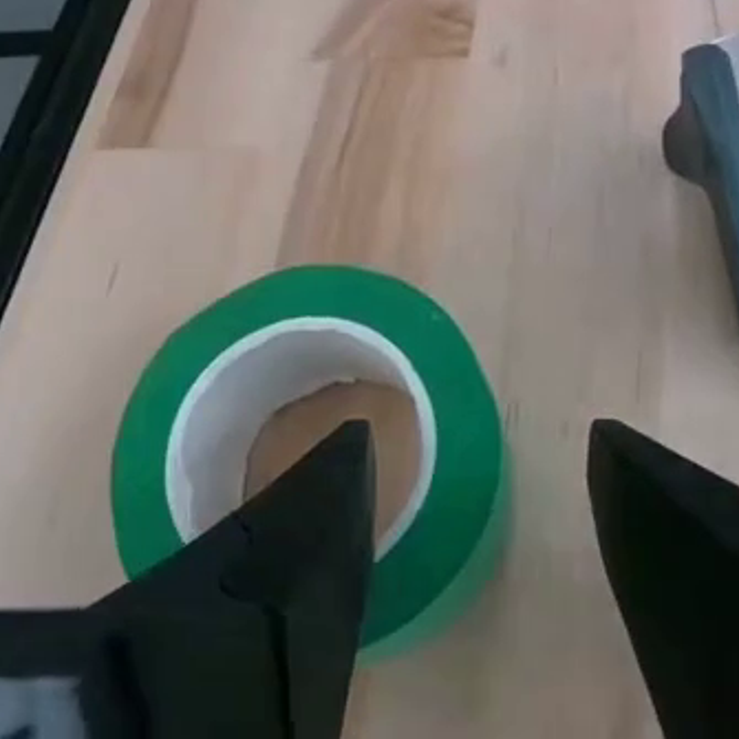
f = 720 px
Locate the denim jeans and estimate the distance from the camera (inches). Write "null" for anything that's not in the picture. null
